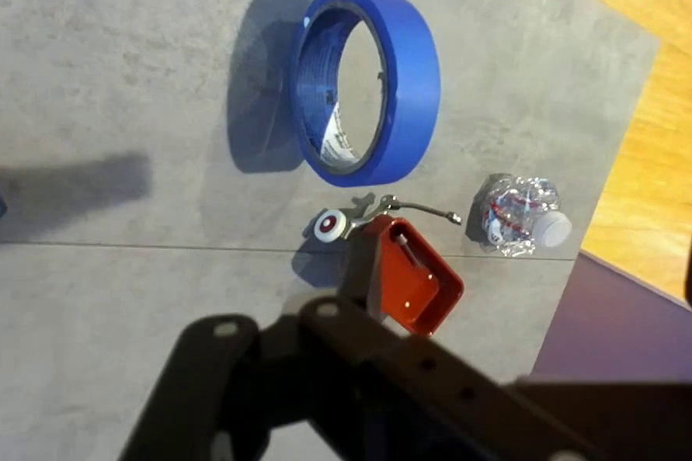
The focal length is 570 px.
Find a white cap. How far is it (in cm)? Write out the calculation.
Pixel: (553, 227)
Opposite edges: (536, 244), (565, 215)
Size in the image = sqrt((565 - 536)^2 + (244 - 215)^2) = 41 px
Physical size: about 3.1 cm
Distance = focal length * physical size / size in the image = 570 * 3.1 / 41 = 43.1 cm
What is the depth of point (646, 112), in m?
1.991
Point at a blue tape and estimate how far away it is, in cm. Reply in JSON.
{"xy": [349, 5], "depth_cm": 24.9}
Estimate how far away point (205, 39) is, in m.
0.272
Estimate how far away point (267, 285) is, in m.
0.343
